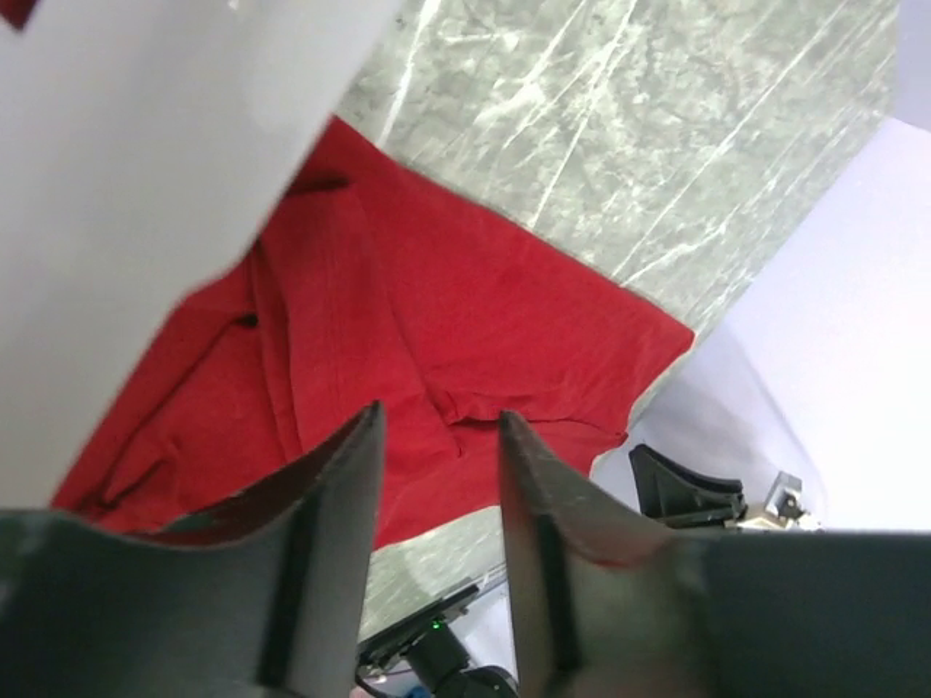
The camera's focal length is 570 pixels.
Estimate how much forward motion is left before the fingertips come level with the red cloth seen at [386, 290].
about 8.2 cm
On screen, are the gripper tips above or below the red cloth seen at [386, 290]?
below
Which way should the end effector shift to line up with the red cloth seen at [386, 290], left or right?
left
